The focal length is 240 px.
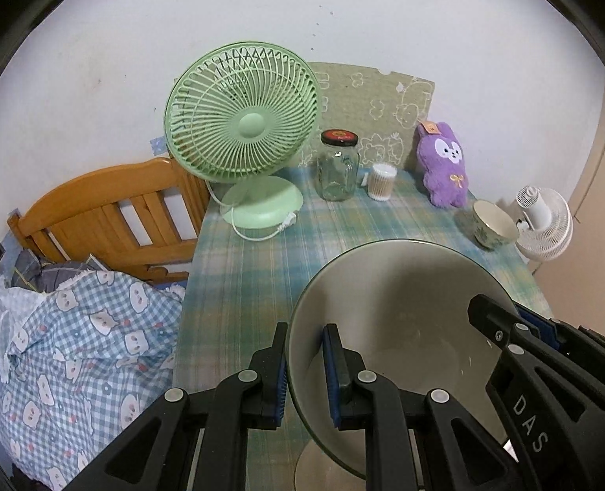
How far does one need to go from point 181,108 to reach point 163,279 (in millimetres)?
685

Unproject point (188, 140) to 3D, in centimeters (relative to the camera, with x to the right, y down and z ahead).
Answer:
(-14.6, -13.8, 26.6)

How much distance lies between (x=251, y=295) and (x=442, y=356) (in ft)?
0.892

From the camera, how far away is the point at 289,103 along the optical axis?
0.273 metres

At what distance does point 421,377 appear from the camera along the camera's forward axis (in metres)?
0.131

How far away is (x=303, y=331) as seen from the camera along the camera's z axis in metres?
0.102

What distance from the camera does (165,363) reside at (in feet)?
1.476

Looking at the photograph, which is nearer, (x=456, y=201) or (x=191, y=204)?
(x=456, y=201)

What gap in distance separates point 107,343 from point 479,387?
737mm

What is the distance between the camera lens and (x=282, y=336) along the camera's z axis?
10.1 cm

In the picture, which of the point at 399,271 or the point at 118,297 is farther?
the point at 118,297

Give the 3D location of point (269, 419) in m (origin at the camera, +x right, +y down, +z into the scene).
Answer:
(-0.011, 0.053, 0.060)

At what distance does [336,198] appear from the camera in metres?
0.498

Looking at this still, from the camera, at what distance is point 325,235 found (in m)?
0.432

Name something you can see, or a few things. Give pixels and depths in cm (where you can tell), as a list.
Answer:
- large grey bowl [401,307]: 13.9 cm
- glass jar [339,169]
- purple plush rabbit [444,165]: 47.2 cm
- white clip fan [544,224]
- green fan [243,122]: 26.1 cm
- wooden headboard [106,217]: 54.7 cm

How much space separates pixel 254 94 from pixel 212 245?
0.267m

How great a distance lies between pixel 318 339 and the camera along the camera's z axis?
112 mm

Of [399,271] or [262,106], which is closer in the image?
[399,271]
